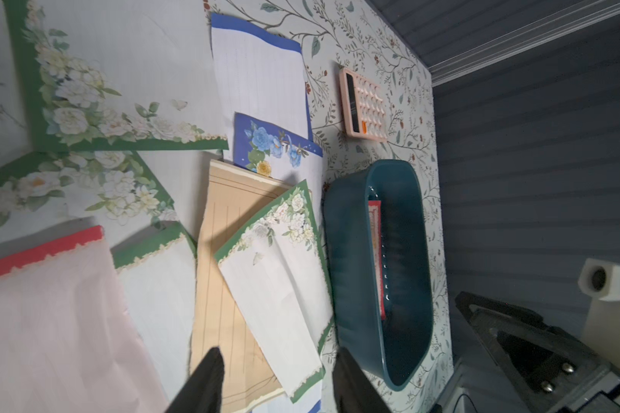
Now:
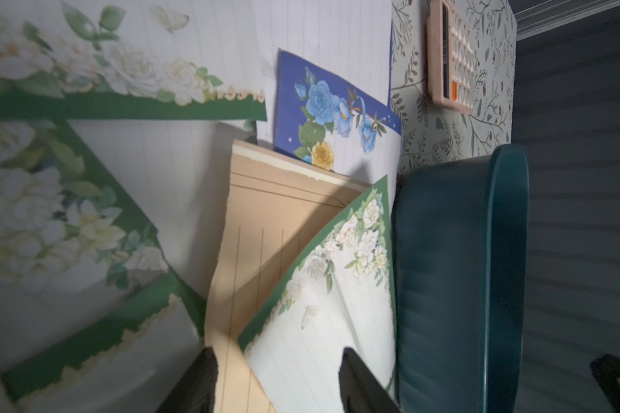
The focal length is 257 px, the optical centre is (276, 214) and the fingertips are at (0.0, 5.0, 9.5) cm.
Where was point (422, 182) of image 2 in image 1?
[337, 185]
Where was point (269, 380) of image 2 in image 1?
[233, 287]
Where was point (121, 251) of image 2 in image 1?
[157, 210]
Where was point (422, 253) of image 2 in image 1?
[342, 231]
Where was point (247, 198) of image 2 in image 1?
[218, 188]
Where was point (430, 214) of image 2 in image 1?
[341, 204]
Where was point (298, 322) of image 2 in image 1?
[250, 260]
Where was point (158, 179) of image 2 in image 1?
[174, 177]
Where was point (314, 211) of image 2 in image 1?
[259, 199]
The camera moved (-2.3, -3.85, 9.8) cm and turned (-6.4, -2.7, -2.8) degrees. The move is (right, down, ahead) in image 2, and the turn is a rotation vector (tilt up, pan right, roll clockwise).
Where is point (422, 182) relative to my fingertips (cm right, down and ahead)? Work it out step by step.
Same point in image 1: (337, 185)
Lens distortion: small
With the camera's turn undone = (337, 185) rotated by (6.4, 2.7, 2.8) degrees = (353, 158)
Shift in x = 353 - 422 = -69 px
Pixels from centre = 353 - 276 = 77 px
Depth = (focal length * move right - pixels from centre * move ahead) / shift = (257 * (-2.3) - 77 * 9.8) / (-69) = (-591.1 - 754.6) / (-69) = -1345.7 / (-69) = 19.5 cm
Right of the camera ≈ 11.1 cm
Down from the camera ≈ -2.3 cm
From the fingertips = (right, down, depth) - fingertips = (11.1, -2.3, 19.5) - (0.0, 5.0, 9.5) = (11.1, -7.3, 10.0) cm
If I closed now, would that point be between the fingertips? no
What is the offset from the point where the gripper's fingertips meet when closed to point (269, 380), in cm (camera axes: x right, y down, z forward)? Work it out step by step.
Same point in image 1: (233, 287)
Lens distortion: small
With the camera's turn undone = (233, 287) rotated by (6.4, 2.7, 2.8) degrees = (244, 255)
Shift in y = 255 - 380 = -125 px
Pixels from centre = 255 - 214 = 41 px
Depth = (focal length * move down - pixels from centre * move ahead) / shift = (257 * (-3.85) - 41 * 9.8) / (-125) = (-989.45 - 401.8) / (-125) = -1391.25 / (-125) = 11.1 cm
Right of the camera ≈ -0.3 cm
Down from the camera ≈ 6.7 cm
From the fingertips = (right, down, depth) - fingertips = (-0.3, 6.7, 11.1) - (0.0, 5.0, 9.5) = (-0.3, 1.7, 1.6) cm
If I closed now, would that point be between the fingertips? no
